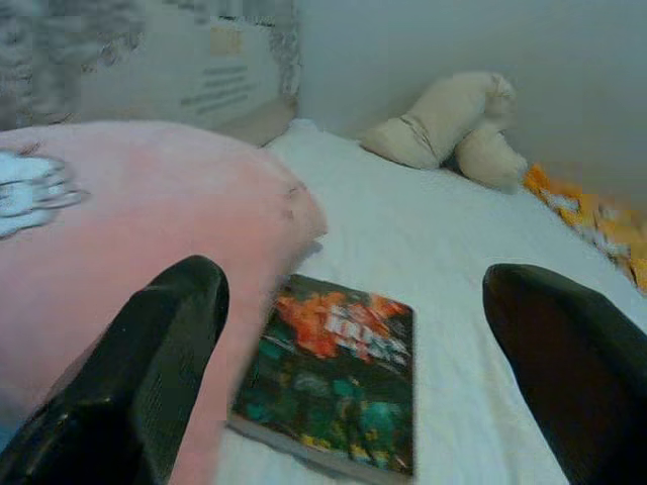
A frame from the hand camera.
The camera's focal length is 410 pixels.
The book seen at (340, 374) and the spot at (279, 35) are 37.0 inches apart.
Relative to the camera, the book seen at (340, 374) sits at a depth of 13.8 inches.
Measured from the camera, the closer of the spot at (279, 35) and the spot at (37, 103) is the spot at (37, 103).
